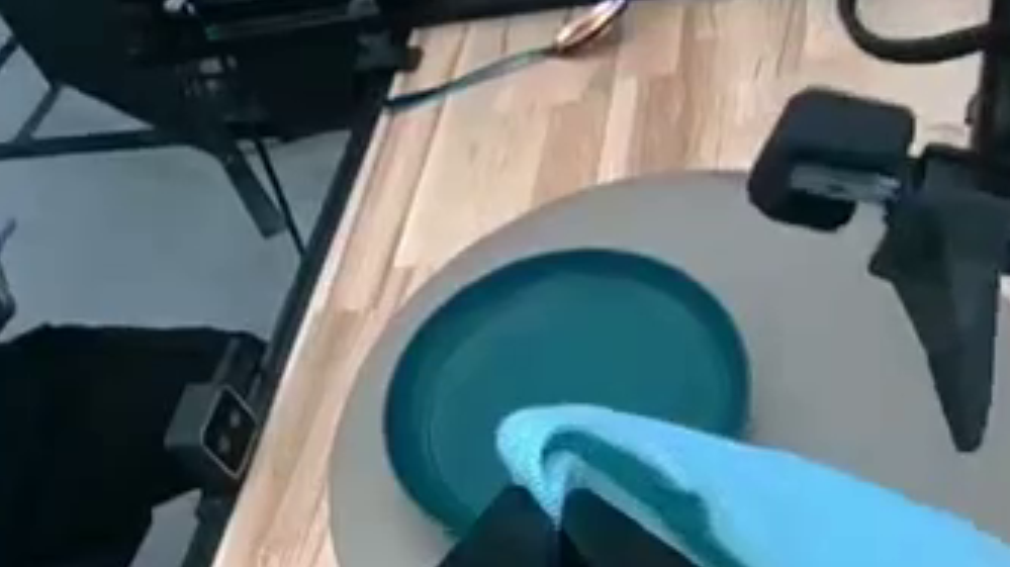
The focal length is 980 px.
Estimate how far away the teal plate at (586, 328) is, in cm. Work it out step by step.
Physical size ~ 19.5 cm
Opposite edges: (386, 432), (727, 314)
Size in the image = sqrt((727 - 386)**2 + (432 - 314)**2) = 361 px
Depth = focal length * physical size / size in the image = 980 * 19.5 / 361 = 52.9 cm
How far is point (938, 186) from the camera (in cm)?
30.7
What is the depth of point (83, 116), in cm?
256.8
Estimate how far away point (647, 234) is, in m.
0.61
